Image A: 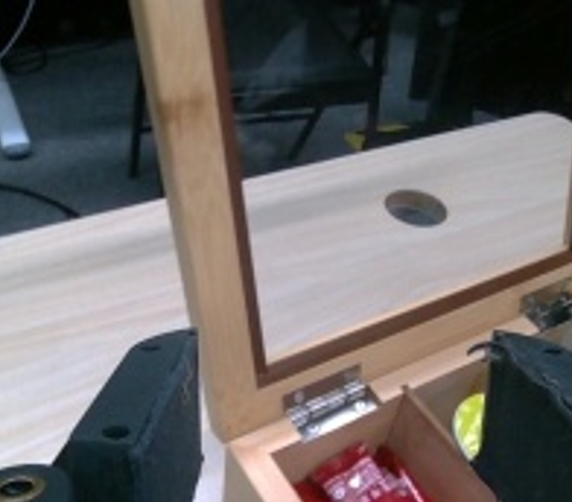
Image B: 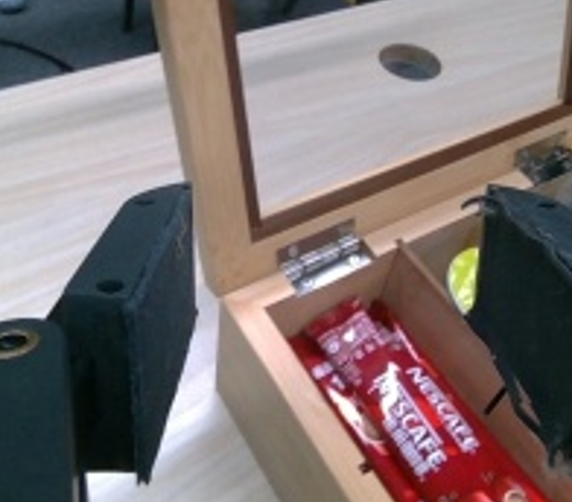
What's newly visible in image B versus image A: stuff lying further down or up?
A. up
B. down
B
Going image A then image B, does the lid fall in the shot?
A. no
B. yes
A
